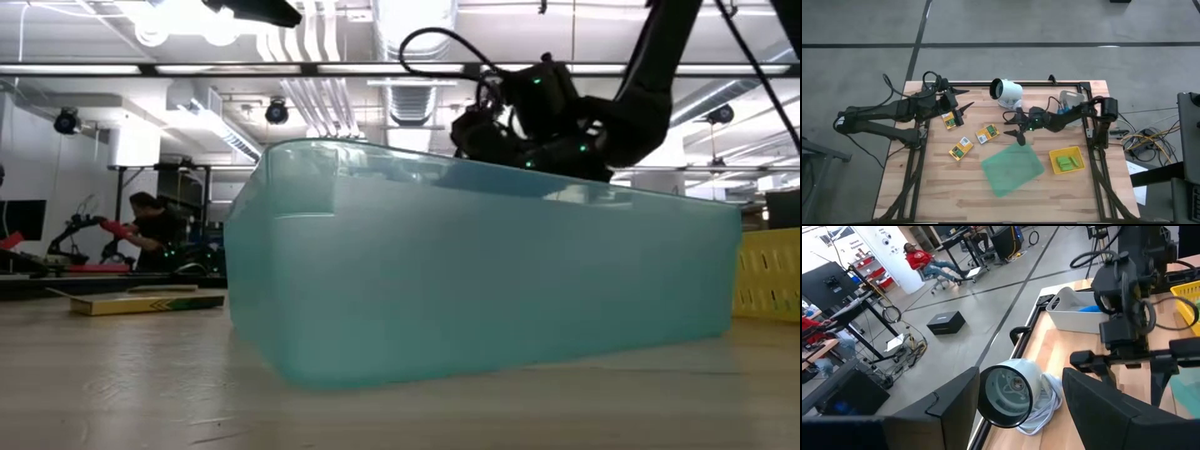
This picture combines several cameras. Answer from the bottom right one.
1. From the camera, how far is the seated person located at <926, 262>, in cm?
approximately 382.3 cm
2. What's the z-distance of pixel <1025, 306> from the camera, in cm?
approximately 258.9 cm
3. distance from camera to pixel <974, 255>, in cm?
approximately 403.1 cm
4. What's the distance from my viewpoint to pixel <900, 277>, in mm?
approximately 4643 mm
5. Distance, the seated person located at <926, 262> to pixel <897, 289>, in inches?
approximately 87.2 in
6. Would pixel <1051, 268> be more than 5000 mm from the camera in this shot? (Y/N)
N
